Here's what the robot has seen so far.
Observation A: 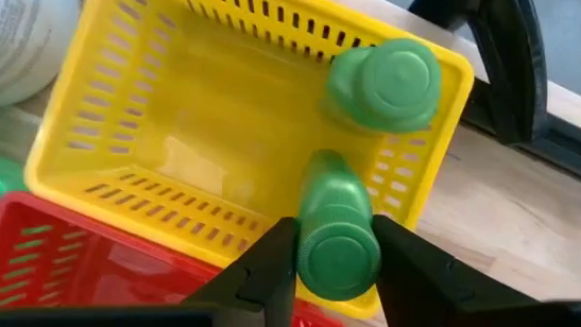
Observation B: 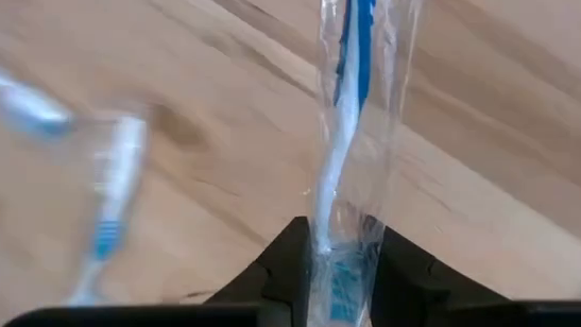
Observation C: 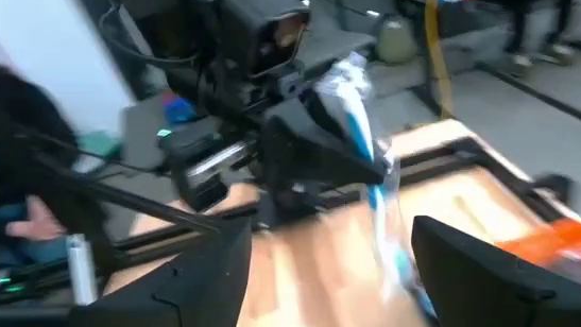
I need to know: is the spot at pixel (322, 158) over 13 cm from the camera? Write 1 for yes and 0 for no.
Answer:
1
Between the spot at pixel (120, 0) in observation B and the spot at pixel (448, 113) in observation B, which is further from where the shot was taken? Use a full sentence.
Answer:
Of the spot at pixel (448, 113) in observation B and the spot at pixel (120, 0) in observation B, the more remote from the camera is the spot at pixel (120, 0) in observation B.
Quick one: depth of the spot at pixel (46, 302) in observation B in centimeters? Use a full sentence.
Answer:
By my estimate, the spot at pixel (46, 302) in observation B is 24.7 cm from the camera.
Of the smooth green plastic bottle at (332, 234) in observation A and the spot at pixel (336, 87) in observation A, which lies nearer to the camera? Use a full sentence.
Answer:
Of the spot at pixel (336, 87) in observation A and the smooth green plastic bottle at (332, 234) in observation A, the one nearer the lens is the smooth green plastic bottle at (332, 234) in observation A.
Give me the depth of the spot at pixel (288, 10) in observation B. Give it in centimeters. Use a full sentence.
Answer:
The z-distance from the camera to the spot at pixel (288, 10) in observation B is 15.3 cm.
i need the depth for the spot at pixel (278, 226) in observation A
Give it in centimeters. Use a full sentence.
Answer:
The distance between the lens and the spot at pixel (278, 226) in observation A is 9.7 cm.
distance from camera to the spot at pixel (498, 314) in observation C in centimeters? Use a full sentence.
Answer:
Measured from the camera, the spot at pixel (498, 314) in observation C is 6.5 cm away.
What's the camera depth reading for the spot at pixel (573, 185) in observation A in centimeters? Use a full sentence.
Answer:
The photo places the spot at pixel (573, 185) in observation A at a depth of 18.9 cm.
